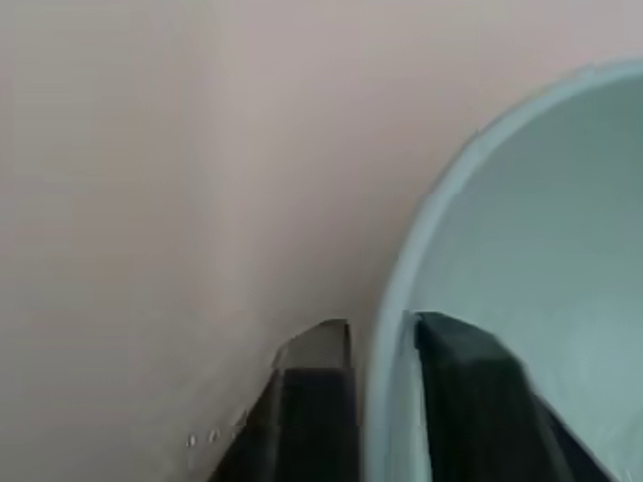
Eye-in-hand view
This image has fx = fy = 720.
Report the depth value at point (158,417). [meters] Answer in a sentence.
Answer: In camera coordinates, point (158,417) has a depth of 0.127 m.
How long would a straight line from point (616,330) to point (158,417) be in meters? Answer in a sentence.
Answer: From point (616,330) to point (158,417) it is 0.083 m.
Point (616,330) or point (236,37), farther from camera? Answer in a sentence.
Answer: Of point (616,330) and point (236,37), the more distant from the viewpoint is point (236,37).
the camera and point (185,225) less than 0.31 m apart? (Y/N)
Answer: Y.
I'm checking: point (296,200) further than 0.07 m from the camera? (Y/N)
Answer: Y.
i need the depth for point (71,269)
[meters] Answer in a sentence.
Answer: Measured from the camera, point (71,269) is 0.138 m away.
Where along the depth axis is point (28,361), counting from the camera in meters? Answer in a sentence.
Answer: Point (28,361) is at a depth of 0.130 m.
